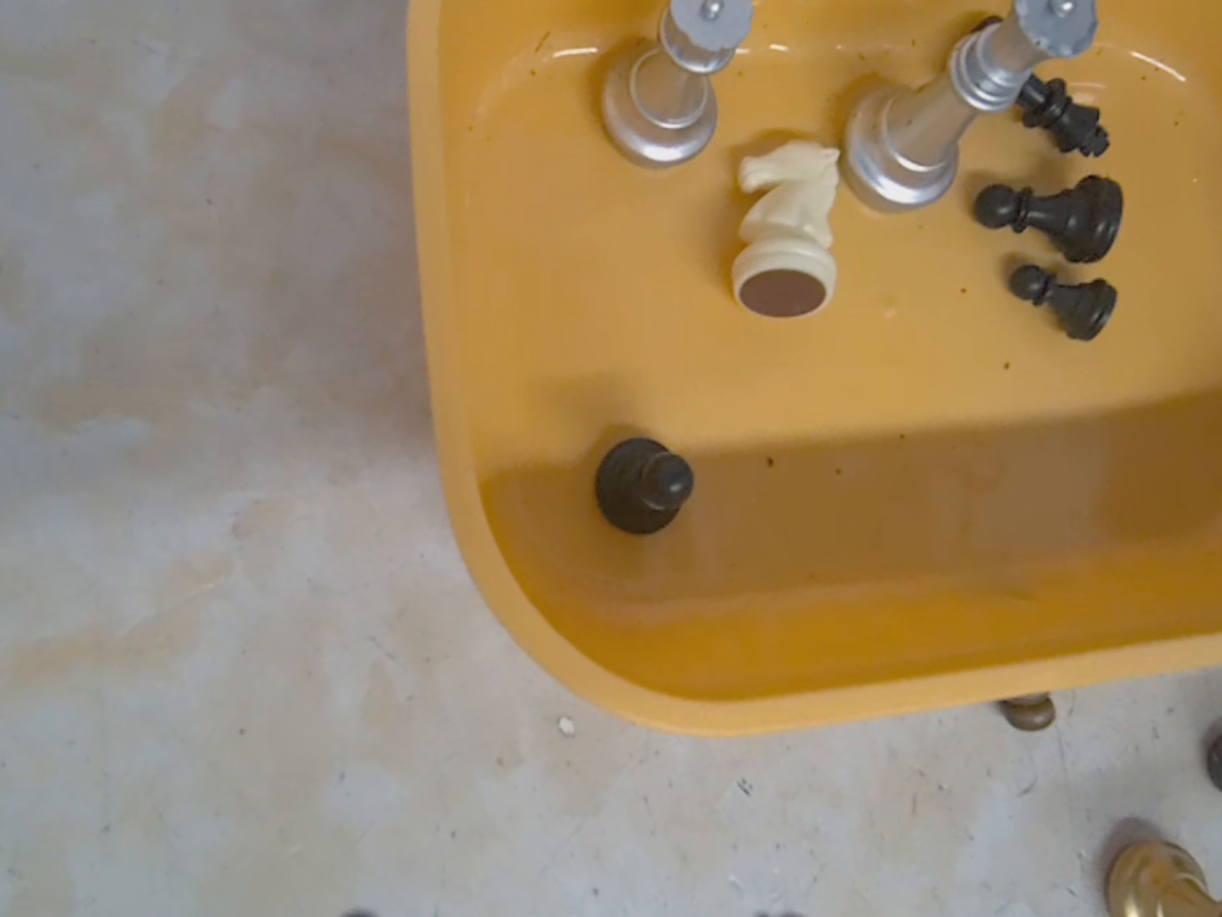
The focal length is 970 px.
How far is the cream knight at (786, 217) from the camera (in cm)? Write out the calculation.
Actual size ≈ 4.1 cm
Edges: (783, 317), (789, 142)
Size in pixels = √((789 − 783)² + (317 − 142)²) = 175 px
Depth = focal length × actual size / size in pixels = 970 × 4.1 / 175 = 22.7 cm
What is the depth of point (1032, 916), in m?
0.235
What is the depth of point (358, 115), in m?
0.232
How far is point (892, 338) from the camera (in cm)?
24.7
